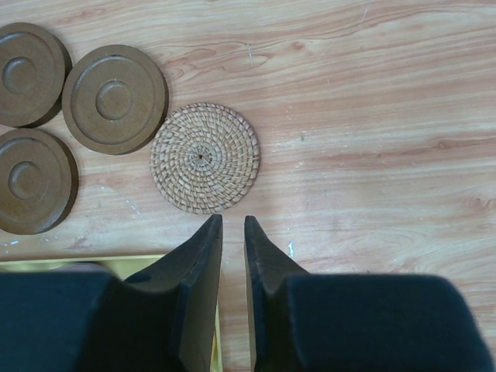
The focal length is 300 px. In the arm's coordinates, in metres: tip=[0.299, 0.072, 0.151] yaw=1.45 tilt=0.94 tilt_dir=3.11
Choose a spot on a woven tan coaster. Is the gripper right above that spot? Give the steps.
Woven tan coaster: at (205, 151)
Spot straight below the gripper: (256, 214)
Error right in the picture: about -0.049 m
Error up in the picture: about 0.061 m
Picture right, in the arm's axes = (cos(yaw), sin(yaw)) = (cos(1.45), sin(1.45)) = (0.121, 0.993)
Picture up, in the arm's axes = (-sin(yaw), cos(yaw)) = (-0.993, 0.121)
Move = error right * picture right + error up * picture up = -0.049 * (0.121, 0.993) + 0.061 * (-0.993, 0.121) = (-0.067, -0.041) m
Target = tip + move = (0.299, 0.072) + (-0.067, -0.041) = (0.232, 0.031) m
Distance to move = sqrt((-0.067)^2 + (-0.041)^2) = 0.079 m
Lined up (within 0.02 m)? 0.079 >= 0.02, so no
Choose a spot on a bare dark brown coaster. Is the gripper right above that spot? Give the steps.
Bare dark brown coaster: at (39, 170)
Spot straight below the gripper: (256, 214)
Error right in the picture: about -0.225 m
Error up in the picture: about 0.044 m
Picture right, in the arm's axes = (cos(yaw), sin(yaw)) = (cos(1.45), sin(1.45)) = (0.121, 0.993)
Picture up, in the arm's axes = (-sin(yaw), cos(yaw)) = (-0.993, 0.121)
Move = error right * picture right + error up * picture up = -0.225 * (0.121, 0.993) + 0.044 * (-0.993, 0.121) = (-0.071, -0.218) m
Target = tip + move = (0.299, 0.072) + (-0.071, -0.218) = (0.228, -0.146) m
Distance to move = sqrt((-0.071)^2 + (-0.218)^2) = 0.229 m
Lined up (within 0.02 m)? 0.229 >= 0.02, so no
